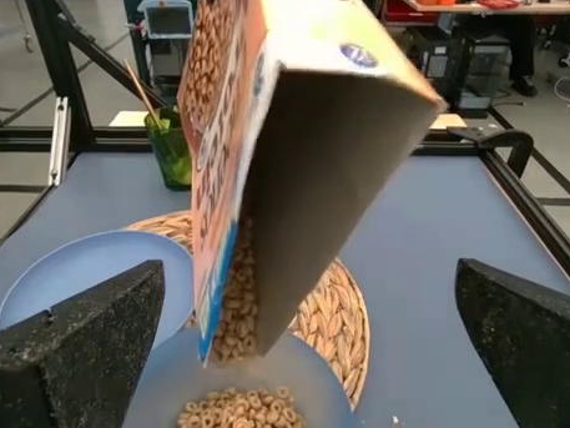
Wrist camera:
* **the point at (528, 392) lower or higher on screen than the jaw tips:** lower
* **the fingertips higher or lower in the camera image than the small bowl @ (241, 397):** higher
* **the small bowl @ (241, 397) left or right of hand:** left
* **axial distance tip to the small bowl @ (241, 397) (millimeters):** 159
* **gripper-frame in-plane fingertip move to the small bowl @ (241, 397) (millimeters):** left: 33, down: 208
